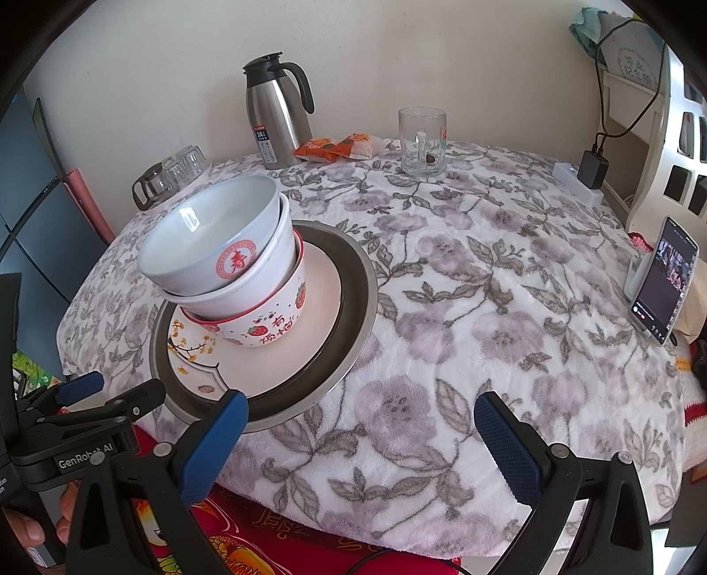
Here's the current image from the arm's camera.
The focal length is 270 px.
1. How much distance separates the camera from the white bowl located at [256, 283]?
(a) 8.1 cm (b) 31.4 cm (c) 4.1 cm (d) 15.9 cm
(d)
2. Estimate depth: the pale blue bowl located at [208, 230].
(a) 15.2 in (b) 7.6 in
(b)
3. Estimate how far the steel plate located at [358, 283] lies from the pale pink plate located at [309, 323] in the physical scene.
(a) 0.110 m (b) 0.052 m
(b)
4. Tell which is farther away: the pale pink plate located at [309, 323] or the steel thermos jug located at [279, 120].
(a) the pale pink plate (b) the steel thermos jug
(b)
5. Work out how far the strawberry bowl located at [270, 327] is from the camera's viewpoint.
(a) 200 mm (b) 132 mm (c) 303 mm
(a)
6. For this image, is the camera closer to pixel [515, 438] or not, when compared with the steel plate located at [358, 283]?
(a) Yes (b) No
(a)
